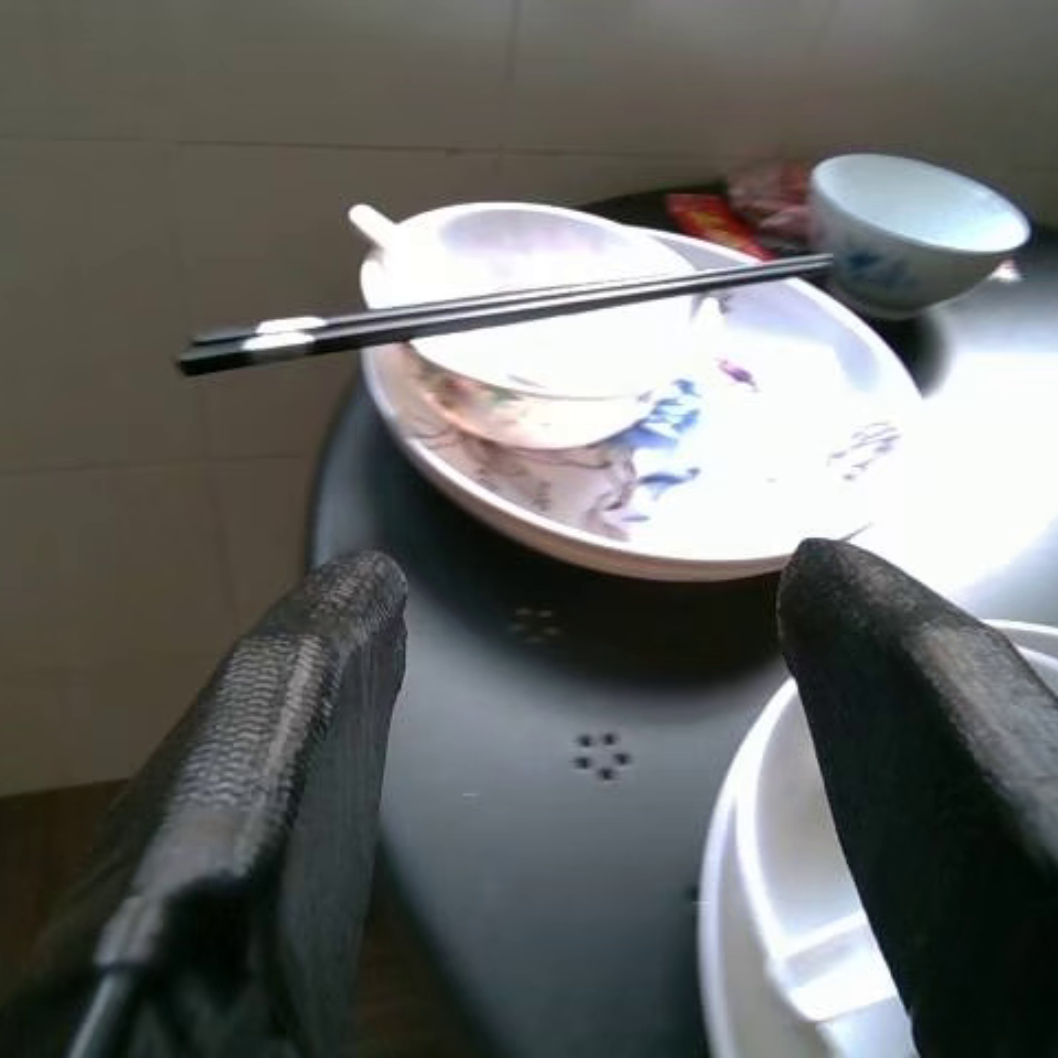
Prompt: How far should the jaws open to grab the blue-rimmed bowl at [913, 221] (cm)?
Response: 9.8 centimeters

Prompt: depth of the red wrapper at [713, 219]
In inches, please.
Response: 19.3 inches

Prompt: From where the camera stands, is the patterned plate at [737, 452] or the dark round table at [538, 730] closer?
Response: the dark round table

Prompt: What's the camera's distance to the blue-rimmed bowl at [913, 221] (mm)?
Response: 433 millimeters

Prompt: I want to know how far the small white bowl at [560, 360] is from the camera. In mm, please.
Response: 315 millimeters

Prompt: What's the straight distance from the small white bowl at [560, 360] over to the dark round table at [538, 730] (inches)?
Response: 5.1 inches

